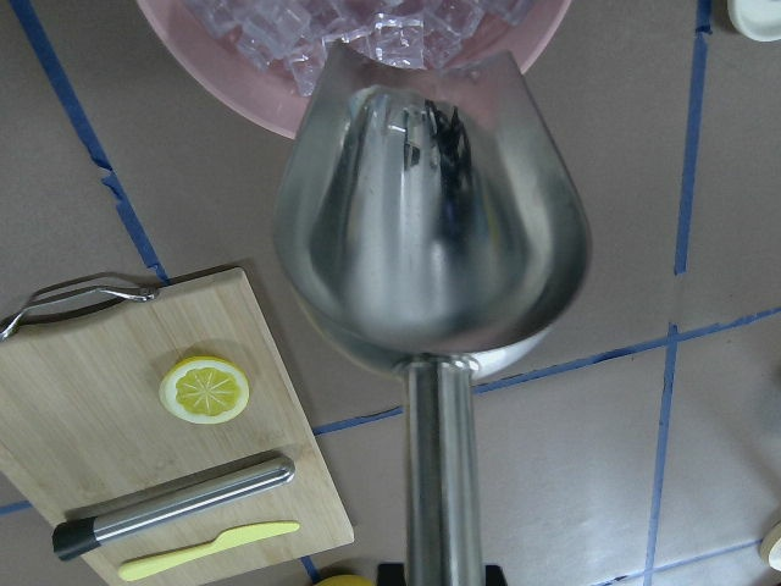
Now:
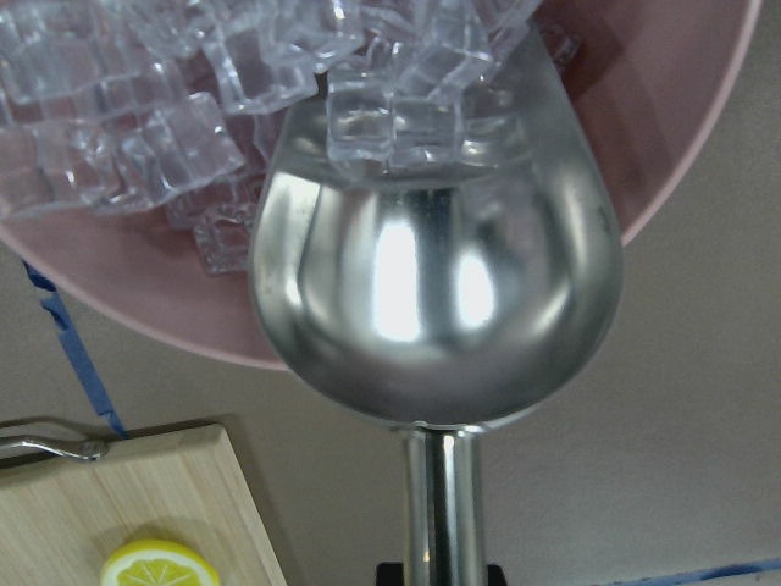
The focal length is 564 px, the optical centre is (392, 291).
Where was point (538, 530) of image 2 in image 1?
hidden
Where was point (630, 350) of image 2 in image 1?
hidden
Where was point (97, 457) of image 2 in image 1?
[152, 297]
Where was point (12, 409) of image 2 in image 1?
[82, 268]
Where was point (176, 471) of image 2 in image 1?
[212, 303]
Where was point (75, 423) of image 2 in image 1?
[130, 275]
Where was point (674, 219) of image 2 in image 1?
[548, 87]
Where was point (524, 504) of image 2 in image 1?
hidden
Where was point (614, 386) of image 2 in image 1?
hidden
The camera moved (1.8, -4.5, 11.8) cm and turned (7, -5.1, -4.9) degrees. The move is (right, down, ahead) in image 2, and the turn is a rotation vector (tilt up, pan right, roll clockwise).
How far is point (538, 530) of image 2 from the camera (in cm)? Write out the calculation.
Same point in image 1: hidden, so can't triangulate
Depth: about 34.4 cm
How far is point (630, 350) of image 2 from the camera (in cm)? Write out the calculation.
Same point in image 1: hidden, so can't triangulate
Depth: about 28.8 cm
